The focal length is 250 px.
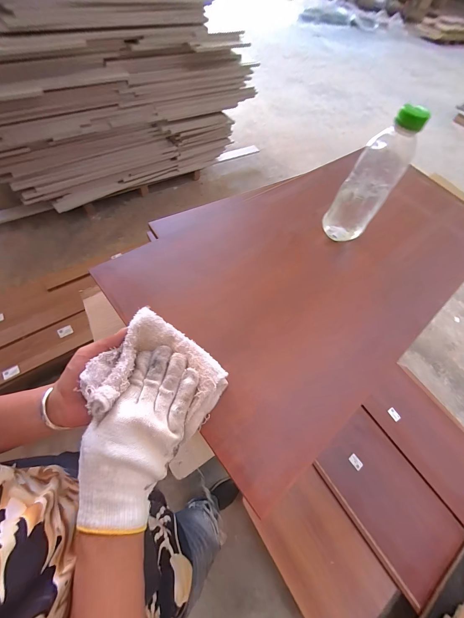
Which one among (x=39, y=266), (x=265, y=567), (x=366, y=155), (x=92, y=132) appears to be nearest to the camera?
(x=366, y=155)

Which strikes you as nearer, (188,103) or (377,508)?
(377,508)

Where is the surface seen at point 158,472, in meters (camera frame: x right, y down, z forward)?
(-0.080, 0.180, 0.272)

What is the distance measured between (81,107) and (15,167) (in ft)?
1.584

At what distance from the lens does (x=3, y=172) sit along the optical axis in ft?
4.400

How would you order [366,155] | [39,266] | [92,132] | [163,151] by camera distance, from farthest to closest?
[163,151] → [39,266] → [92,132] → [366,155]

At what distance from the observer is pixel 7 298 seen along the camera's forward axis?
1.393 m

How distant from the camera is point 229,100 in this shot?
1703 mm

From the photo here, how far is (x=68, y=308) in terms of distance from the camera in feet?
4.023

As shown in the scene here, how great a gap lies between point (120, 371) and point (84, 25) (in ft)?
5.019

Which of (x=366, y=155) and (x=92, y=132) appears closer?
(x=366, y=155)

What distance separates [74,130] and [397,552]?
7.945 ft

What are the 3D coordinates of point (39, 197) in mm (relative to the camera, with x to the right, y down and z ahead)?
(-1152, -667, 1486)

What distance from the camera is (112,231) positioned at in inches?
68.54

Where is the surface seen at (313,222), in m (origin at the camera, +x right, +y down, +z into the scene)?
(0.172, -0.183, 0.524)

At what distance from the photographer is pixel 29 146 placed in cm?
127.3

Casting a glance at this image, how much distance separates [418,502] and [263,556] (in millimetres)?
719

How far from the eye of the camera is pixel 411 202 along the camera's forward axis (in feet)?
1.976

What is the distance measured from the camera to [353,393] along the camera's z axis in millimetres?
355

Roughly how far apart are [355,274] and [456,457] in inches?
52.13

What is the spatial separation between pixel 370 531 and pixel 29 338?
169.9 cm

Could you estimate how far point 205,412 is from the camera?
12.16 inches

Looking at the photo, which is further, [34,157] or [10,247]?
[10,247]
